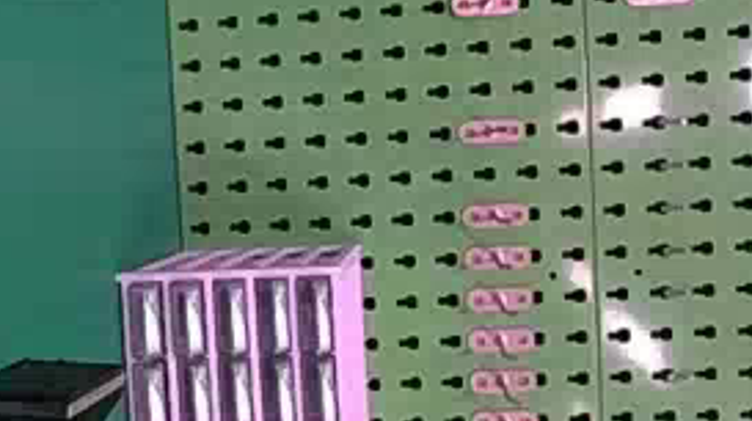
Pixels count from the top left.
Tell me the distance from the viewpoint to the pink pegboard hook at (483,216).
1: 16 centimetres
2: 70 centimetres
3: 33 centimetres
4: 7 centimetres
2
